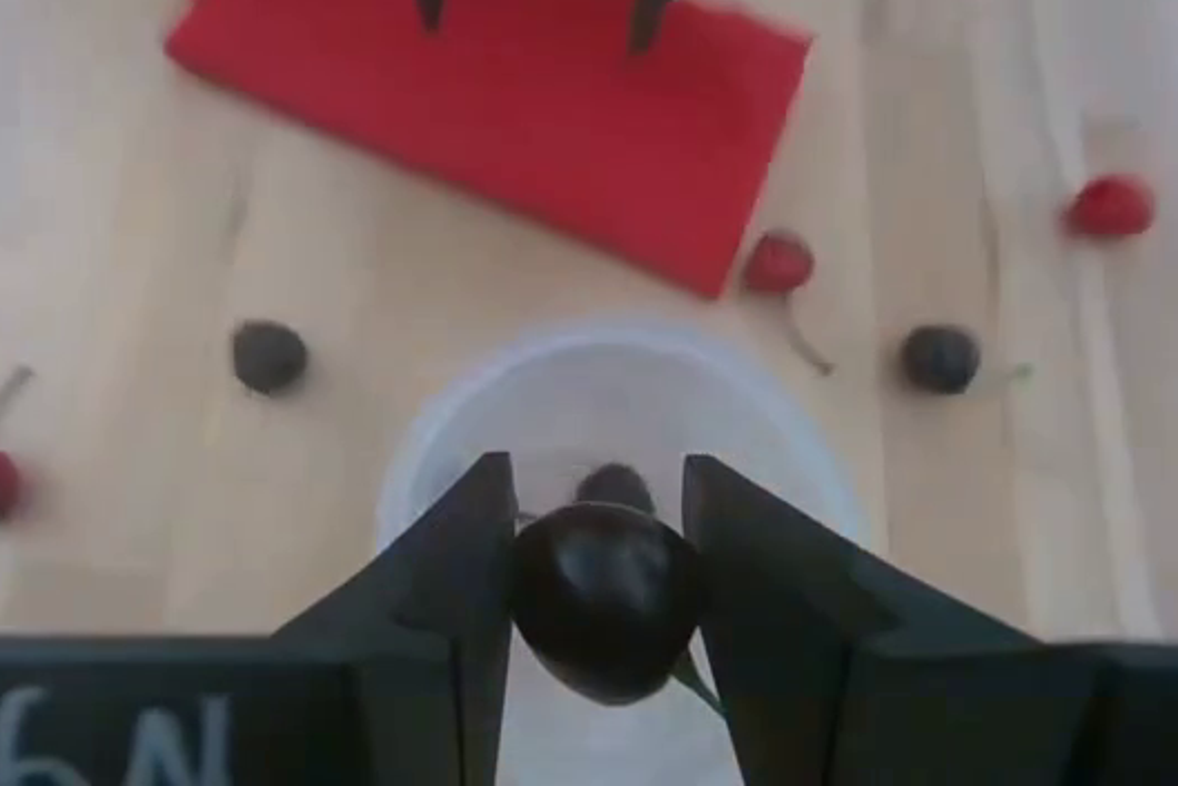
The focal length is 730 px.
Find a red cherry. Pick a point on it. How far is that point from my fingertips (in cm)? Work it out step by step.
Where the fingertips would meet: at (589, 512), depth ≈ 10.9 cm
Red cherry: at (1110, 214), depth ≈ 28.4 cm
Ahead = object depth − fingertip depth = 28.4 − 10.9 = 17.5 cm
Right of the fingertips ≈ 22.3 cm
Down from the fingertips ≈ -8.7 cm
Straight-line distance = √(ahead² + right² + down²) = √(17.5² + 22.3² + (-8.7)²) = 29.7 cm
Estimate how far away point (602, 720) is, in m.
0.228
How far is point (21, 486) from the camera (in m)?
0.230
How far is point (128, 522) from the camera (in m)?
0.230
